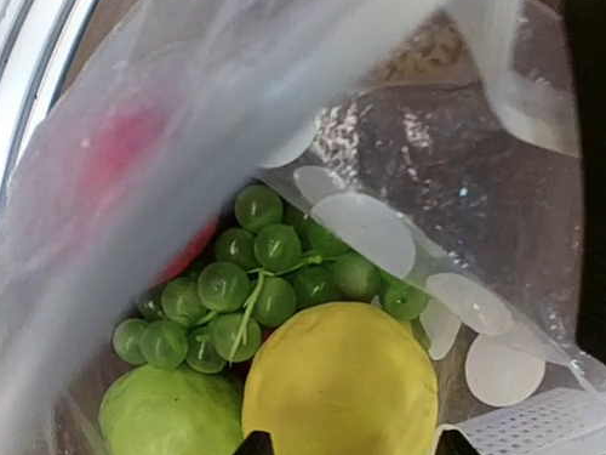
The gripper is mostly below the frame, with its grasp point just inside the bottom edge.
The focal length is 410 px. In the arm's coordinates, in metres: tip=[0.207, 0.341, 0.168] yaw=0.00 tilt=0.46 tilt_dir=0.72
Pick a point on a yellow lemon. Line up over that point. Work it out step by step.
Yellow lemon: at (339, 401)
Where the gripper would land: (333, 421)
Gap right in the picture ≈ 0.003 m
Gap up in the picture ≈ 0.005 m
Picture right, in the arm's axes = (cos(yaw), sin(yaw)) = (cos(0.00), sin(0.00)) = (1.000, 0.000)
Picture up, in the arm's axes = (-sin(yaw), cos(yaw)) = (0.000, 1.000)
Move = gap right × picture right + gap up × picture up = 0.003 × (1.000, 0.000) + 0.005 × (0.000, 1.000) = (0.003, 0.005) m
Target = tip + move = (0.207, 0.341) + (0.003, 0.005) = (0.210, 0.346) m
Length of the move = √(0.003² + 0.005²) = 0.006 m
Lined up already (within 0.02 m)? 0.006 < 0.02, so yes
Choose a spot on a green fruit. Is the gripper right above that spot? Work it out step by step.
Green fruit: at (171, 436)
Where the gripper would land: (333, 421)
Gap right in the picture ≈ -0.051 m
Gap up in the picture ≈ -0.020 m
Picture right, in the arm's axes = (cos(yaw), sin(yaw)) = (cos(0.00), sin(0.00)) = (1.000, 0.000)
Picture up, in the arm's axes = (-sin(yaw), cos(yaw)) = (0.000, 1.000)
Move = gap right × picture right + gap up × picture up = -0.051 × (1.000, 0.000) + (-0.020) × (0.000, 1.000) = (-0.051, -0.020) m
Target = tip + move = (0.207, 0.341) + (-0.051, -0.020) = (0.156, 0.321) m
Length of the move = √((-0.051)² + (-0.020)²) = 0.055 m
Lined up (within 0.02 m)? 0.055 ≥ 0.02, so no
